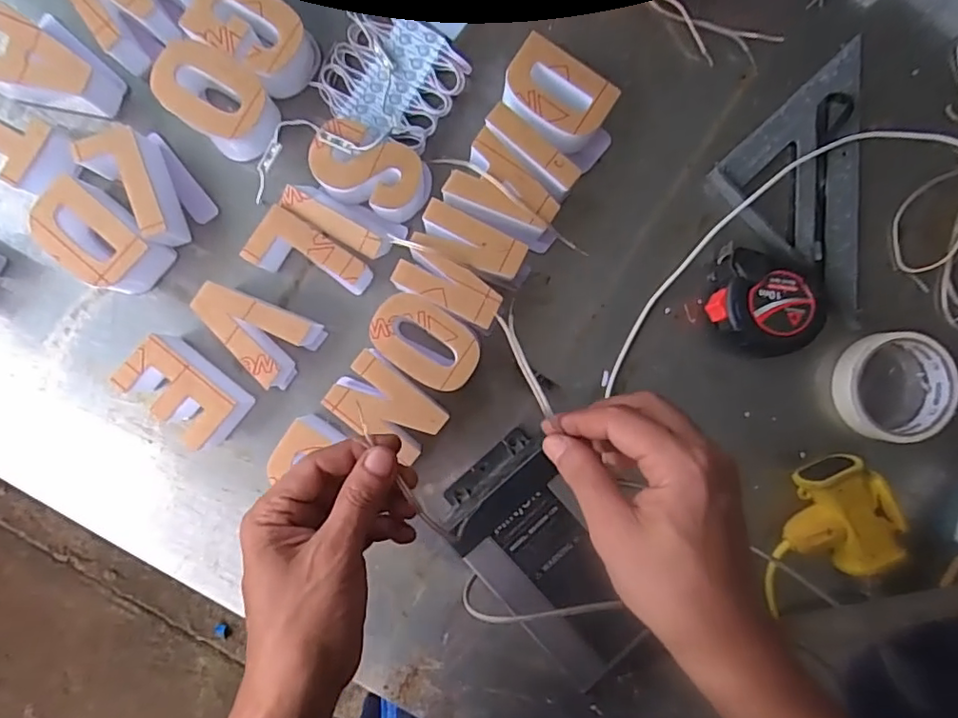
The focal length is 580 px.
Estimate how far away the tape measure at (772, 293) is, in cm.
47.0
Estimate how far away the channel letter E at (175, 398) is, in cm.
44.8
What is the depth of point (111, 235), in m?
0.42
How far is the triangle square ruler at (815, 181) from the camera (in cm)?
48.9
